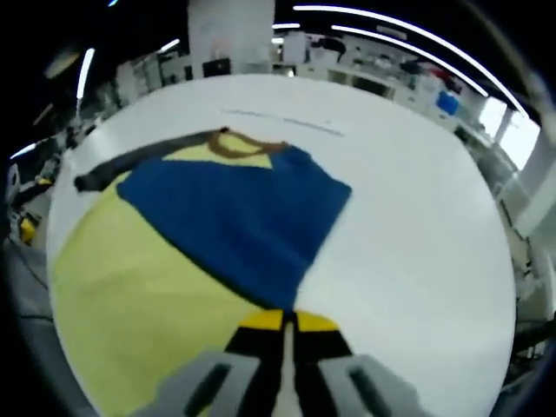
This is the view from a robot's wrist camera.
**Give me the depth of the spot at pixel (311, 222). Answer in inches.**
6.4

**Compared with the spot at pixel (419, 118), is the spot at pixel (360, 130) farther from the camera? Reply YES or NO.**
NO.

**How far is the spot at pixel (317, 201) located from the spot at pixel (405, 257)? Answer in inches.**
4.2

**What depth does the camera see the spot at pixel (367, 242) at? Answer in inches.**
6.3

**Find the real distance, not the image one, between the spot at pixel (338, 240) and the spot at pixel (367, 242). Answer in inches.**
1.2

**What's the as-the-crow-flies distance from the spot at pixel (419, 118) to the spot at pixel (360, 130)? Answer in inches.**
18.7

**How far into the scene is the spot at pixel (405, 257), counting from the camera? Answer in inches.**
5.9

